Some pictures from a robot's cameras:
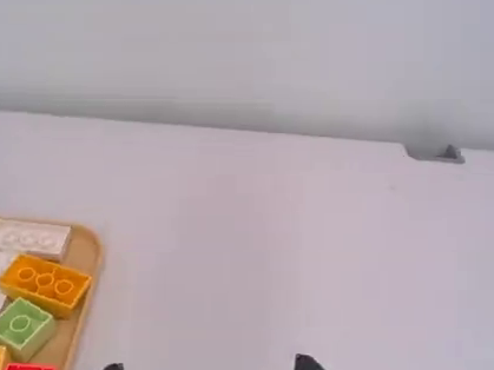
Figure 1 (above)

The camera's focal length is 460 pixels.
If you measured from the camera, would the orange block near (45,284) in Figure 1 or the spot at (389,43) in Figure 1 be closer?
The orange block near (45,284) in Figure 1 is nearer.
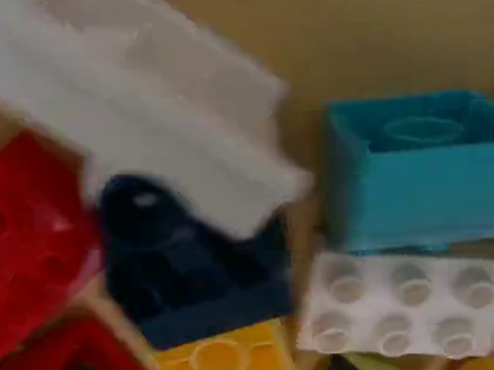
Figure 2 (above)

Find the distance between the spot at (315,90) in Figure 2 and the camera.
Close to 10.2 cm.
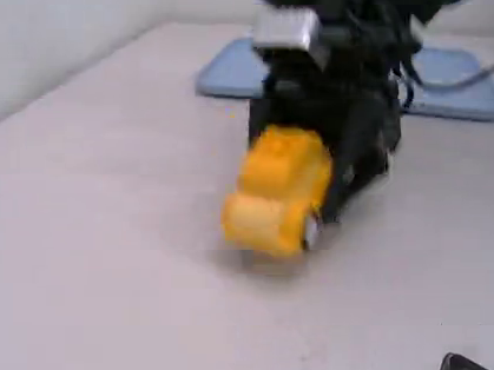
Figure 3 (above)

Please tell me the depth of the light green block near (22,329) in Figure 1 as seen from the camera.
I'd estimate 29.9 cm.
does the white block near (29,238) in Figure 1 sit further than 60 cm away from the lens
no
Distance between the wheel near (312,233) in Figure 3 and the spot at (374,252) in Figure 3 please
Approximately 7.3 cm.
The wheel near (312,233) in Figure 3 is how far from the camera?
Approximately 29.0 cm.
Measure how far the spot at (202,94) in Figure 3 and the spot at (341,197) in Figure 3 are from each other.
It's about 34.7 cm.
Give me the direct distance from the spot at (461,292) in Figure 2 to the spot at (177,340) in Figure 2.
Around 7.2 cm, point to point.
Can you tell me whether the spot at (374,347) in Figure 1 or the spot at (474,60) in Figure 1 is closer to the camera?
Should be the spot at (374,347) in Figure 1.
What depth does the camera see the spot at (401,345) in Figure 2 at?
It's 12.1 cm away.
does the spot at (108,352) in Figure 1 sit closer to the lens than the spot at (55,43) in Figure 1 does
yes
